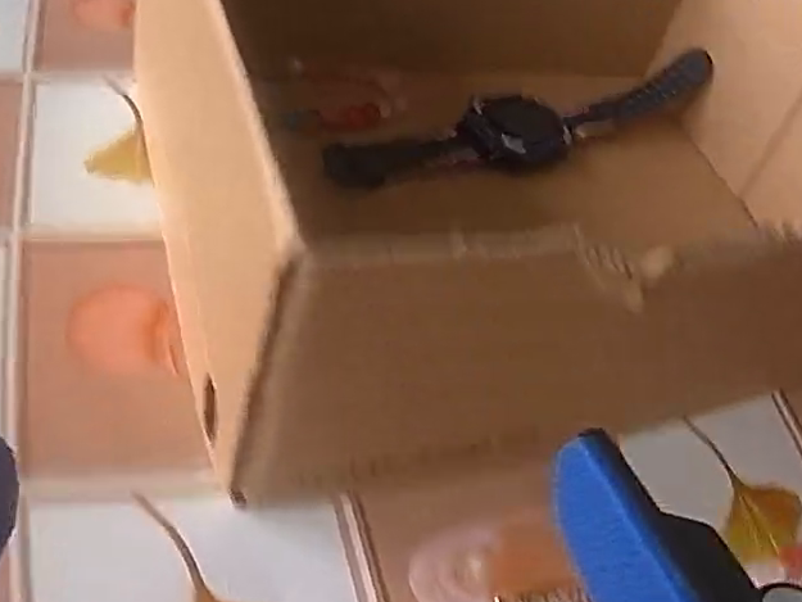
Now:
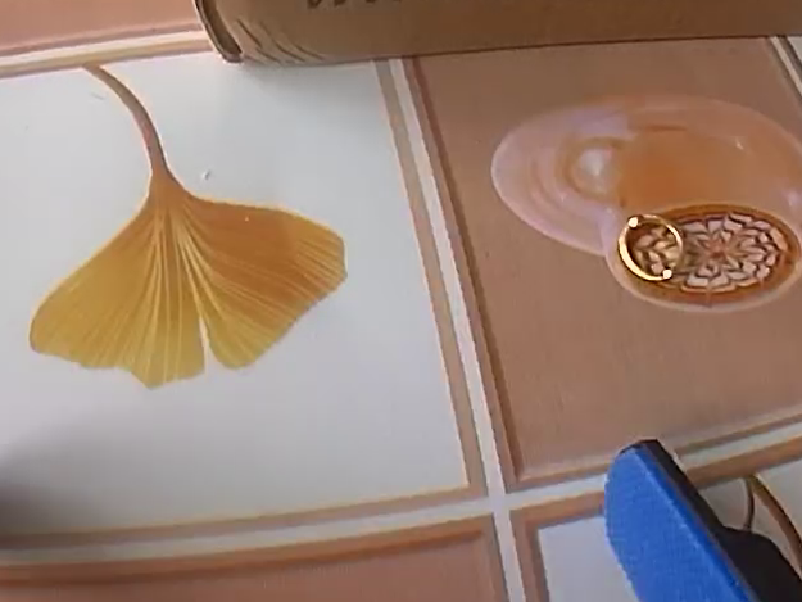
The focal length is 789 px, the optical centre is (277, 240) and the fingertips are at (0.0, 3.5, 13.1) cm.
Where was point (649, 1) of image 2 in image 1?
[519, 448]
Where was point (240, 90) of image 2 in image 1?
[245, 523]
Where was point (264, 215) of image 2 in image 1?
out of view
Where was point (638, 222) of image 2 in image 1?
out of view
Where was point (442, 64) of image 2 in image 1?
[375, 499]
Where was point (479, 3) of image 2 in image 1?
[403, 467]
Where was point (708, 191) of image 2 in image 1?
[550, 571]
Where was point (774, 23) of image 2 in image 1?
[609, 436]
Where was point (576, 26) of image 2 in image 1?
[466, 466]
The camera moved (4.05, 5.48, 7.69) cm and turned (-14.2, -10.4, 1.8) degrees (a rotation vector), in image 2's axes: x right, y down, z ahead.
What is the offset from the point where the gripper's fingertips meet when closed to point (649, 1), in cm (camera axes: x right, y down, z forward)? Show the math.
Same point in image 1: (519, 448)
Lens distortion: too large to triangulate
Estimated depth ≈ 14.7 cm
Right of the camera ≈ 7.8 cm
Down from the camera ≈ -5.0 cm
From the fingertips = (right, down, depth) - fingertips = (7.8, -5.0, 14.7) - (0.0, 3.5, 13.1) = (7.8, -8.5, 1.6) cm
Between the fingers? no
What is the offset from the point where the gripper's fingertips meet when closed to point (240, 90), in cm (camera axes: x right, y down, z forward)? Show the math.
Same point in image 1: (245, 523)
Lens distortion: too large to triangulate
Estimated depth ≈ 15.1 cm
Right of the camera = (x - centre x) × depth / focal length = (240 - 277) × 15.1 / 789 = -0.7 cm
Down from the camera = (y - centre y) × depth / focal length = (90 - 240) × 15.1 / 789 = -2.9 cm
From the fingertips = (right, down, depth) - fingertips = (-0.7, -2.9, 15.1) - (0.0, 3.5, 13.1) = (-0.7, -6.4, 2.0) cm
Between the fingers? no
